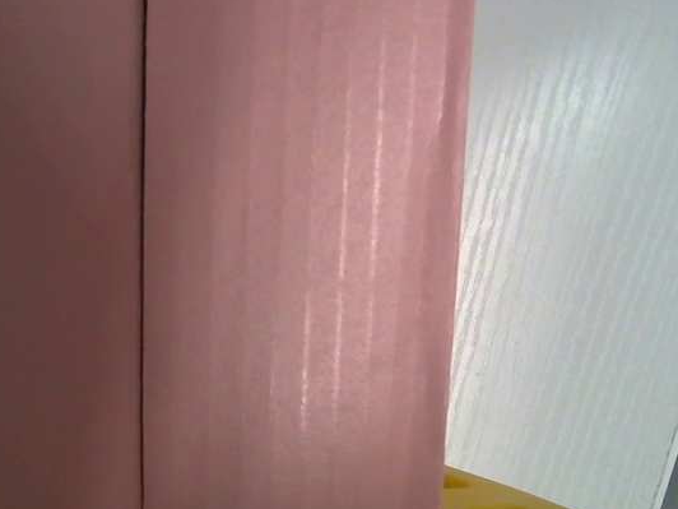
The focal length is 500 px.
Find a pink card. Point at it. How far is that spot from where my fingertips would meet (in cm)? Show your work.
Where the fingertips would meet: pixel (276, 486), depth ≈ 9.3 cm
Pink card: pixel (295, 313), depth ≈ 5.8 cm
Ahead = object depth − fingertip depth = 5.8 − 9.3 = -3.5 cm
Right of the fingertips ≈ 0.1 cm
Down from the fingertips ≈ -3.3 cm
Total distance = √(ahead² + right² + down²) = √((-3.5)² + 0.1² + (-3.3)²) = 4.8 cm
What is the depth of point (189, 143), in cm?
5.4
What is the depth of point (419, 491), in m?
0.062
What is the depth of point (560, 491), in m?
0.173
